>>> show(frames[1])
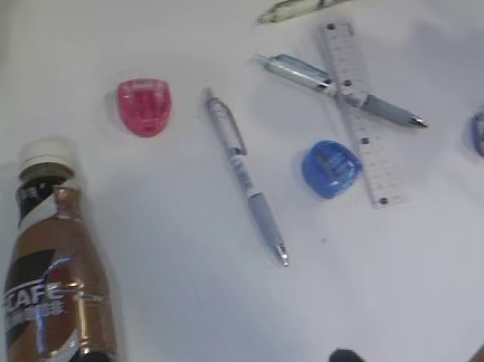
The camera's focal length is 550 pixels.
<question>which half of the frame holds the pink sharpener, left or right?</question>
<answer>Left</answer>
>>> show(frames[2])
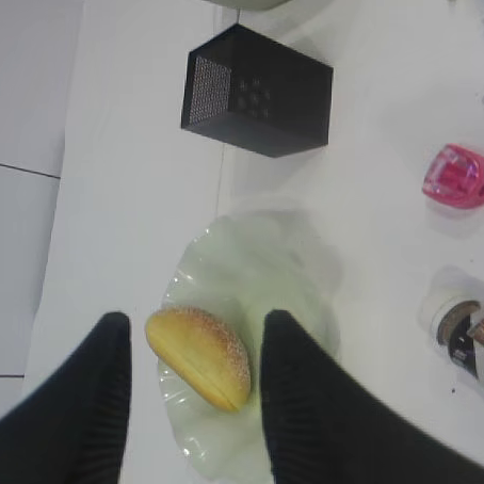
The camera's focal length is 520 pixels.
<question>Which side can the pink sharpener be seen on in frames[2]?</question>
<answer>Right</answer>
